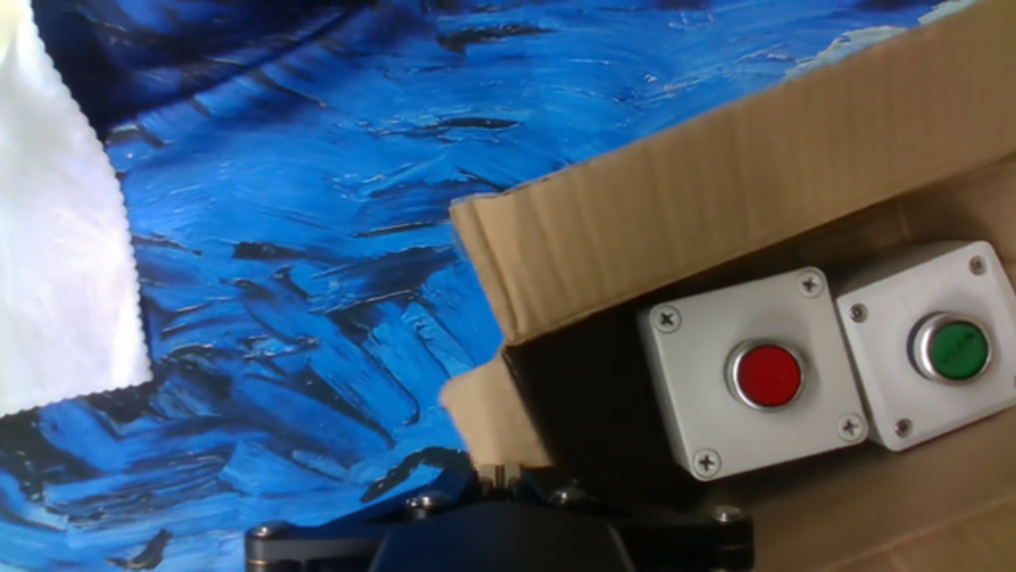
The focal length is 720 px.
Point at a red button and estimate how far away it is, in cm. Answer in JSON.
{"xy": [767, 377], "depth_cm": 28.2}
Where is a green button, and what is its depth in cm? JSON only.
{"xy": [958, 350], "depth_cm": 28.9}
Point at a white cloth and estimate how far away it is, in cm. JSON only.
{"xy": [57, 239], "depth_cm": 39.9}
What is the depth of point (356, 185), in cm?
39.5
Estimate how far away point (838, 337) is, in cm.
29.5
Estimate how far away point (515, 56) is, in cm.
39.3
